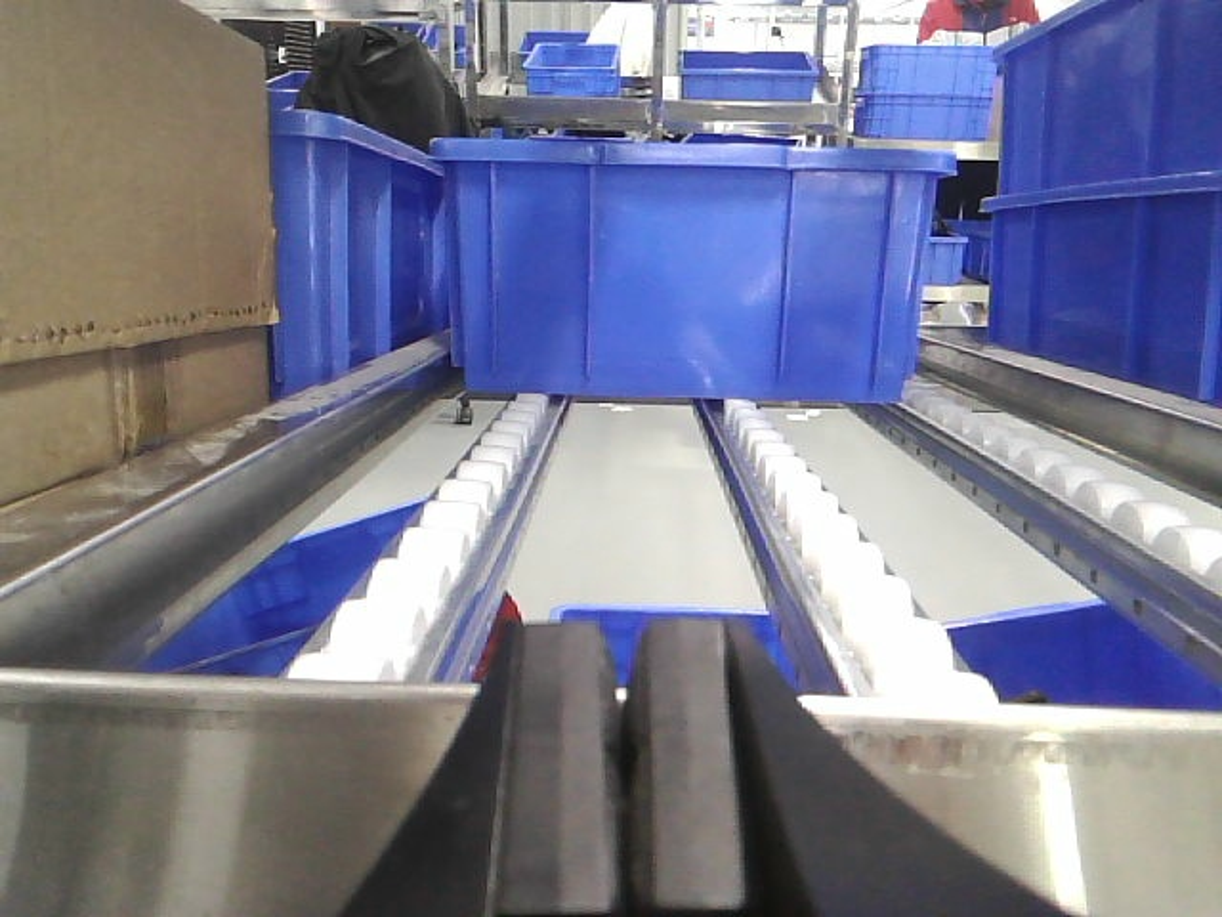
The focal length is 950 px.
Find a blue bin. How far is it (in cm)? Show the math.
Position in the image: (621, 268)
Opposite edges: (453, 264), (917, 278)
Span in pixels = √((917 - 453)² + (278 - 264)²) = 464 px
Physical span ≈ 32.4 cm
Distance = focal length · physical span / span in pixels = 950 · 32.4 / 464 = 66.3 cm
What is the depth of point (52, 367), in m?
0.35
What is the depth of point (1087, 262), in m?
0.81
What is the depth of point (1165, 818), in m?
0.17
